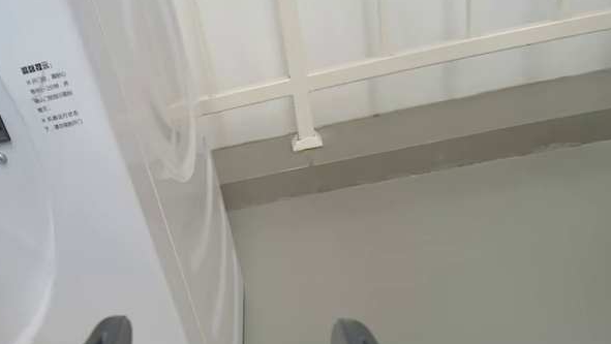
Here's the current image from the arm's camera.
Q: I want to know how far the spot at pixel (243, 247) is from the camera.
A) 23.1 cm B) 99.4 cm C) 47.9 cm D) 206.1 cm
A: B
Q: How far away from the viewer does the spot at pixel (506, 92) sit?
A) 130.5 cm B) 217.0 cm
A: A
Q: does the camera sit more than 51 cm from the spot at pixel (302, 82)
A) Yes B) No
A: A
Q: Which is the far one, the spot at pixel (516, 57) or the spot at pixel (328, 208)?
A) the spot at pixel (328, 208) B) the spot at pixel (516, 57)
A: B
